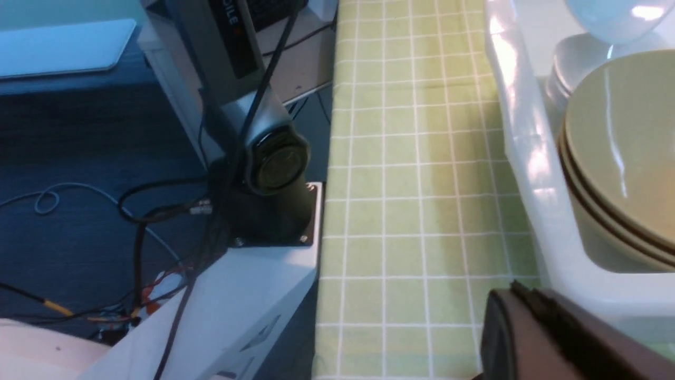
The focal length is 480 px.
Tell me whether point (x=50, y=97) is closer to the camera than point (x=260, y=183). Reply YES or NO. NO
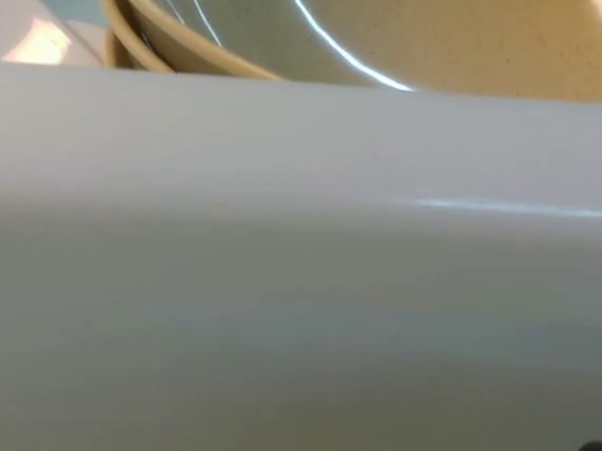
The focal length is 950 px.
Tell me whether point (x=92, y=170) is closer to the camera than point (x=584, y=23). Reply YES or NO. YES
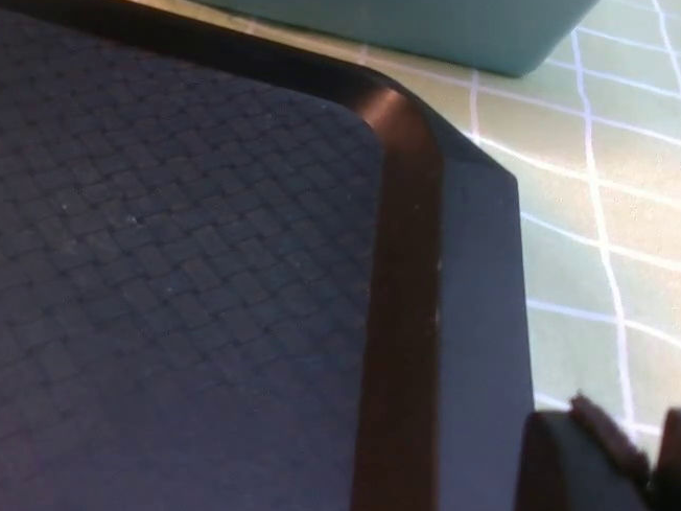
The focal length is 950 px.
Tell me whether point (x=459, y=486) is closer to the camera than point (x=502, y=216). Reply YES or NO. YES
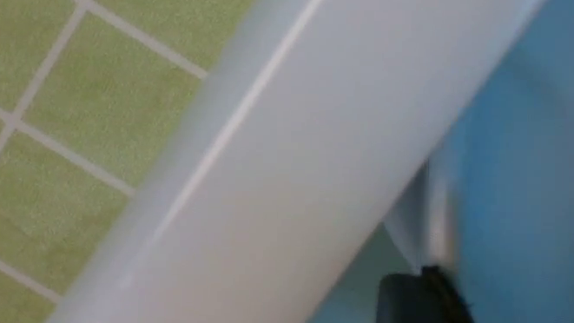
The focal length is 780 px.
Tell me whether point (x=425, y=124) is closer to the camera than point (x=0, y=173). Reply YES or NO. YES
